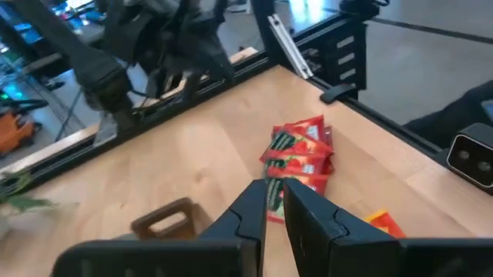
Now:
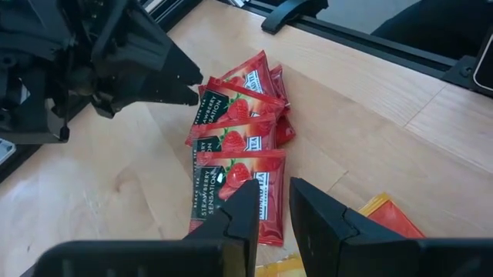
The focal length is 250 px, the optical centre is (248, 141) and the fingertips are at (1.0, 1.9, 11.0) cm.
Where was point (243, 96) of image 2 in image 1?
[305, 139]
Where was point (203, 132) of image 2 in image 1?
[274, 155]
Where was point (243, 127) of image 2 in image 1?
[302, 157]
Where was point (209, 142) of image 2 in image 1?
[277, 162]
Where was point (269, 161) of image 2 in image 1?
[316, 182]
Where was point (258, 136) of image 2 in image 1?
[311, 165]
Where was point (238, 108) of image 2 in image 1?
[301, 145]
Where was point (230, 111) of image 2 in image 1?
[295, 146]
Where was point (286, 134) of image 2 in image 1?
[328, 169]
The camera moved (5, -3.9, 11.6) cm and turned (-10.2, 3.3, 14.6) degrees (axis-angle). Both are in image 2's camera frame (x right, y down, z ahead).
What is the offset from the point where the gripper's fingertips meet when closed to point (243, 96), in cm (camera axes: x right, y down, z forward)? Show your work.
In image 1: (305, 139)
Lens distortion: small
With the camera's turn undone = (305, 139) rotated by (10.2, -3.3, -14.6) degrees = (283, 82)
Disparity in x = 283 - 243 = 40 px
Pixels from centre = 283 - 248 = 35 px
Depth = (focal length * move right - pixels from centre * move ahead) / disparity = (250 * 5 - 35 * 11.6) / 40 = (1250 - 406) / 40 = 844 / 40 = 21.1 cm
Right of the camera = (x - centre x) * depth / focal length = (243 - 248) * 21.1 / 250 = -0.4 cm
Down from the camera = (y - centre y) * depth / focal length = (96 - 141) * 21.1 / 250 = -3.8 cm
From the fingertips = (right, down, depth) - fingertips = (-0.4, -3.8, 21.1) - (1.0, 1.9, 11.0) = (-1.4, -5.7, 10.1) cm
Between the fingers? no
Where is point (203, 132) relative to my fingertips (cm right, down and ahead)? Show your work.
In image 1: (274, 155)
Lens distortion: small
With the camera's turn undone = (274, 155) rotated by (10.2, -3.3, -14.6) degrees = (257, 106)
Disparity in x = 257 - 203 = 54 px
Pixels from centre = 257 - 248 = 9 px
Depth = (focal length * move right - pixels from centre * move ahead) / disparity = (250 * 5 - 9 * 11.6) / 54 = (1250 - 104.4) / 54 = 1145.6 / 54 = 21.2 cm
Right of the camera = (x - centre x) * depth / focal length = (203 - 248) * 21.2 / 250 = -3.8 cm
Down from the camera = (y - centre y) * depth / focal length = (132 - 141) * 21.2 / 250 = -0.8 cm
From the fingertips = (right, down, depth) - fingertips = (-3.8, -0.8, 21.2) - (1.0, 1.9, 11.0) = (-4.8, -2.7, 10.2) cm
Between the fingers? no
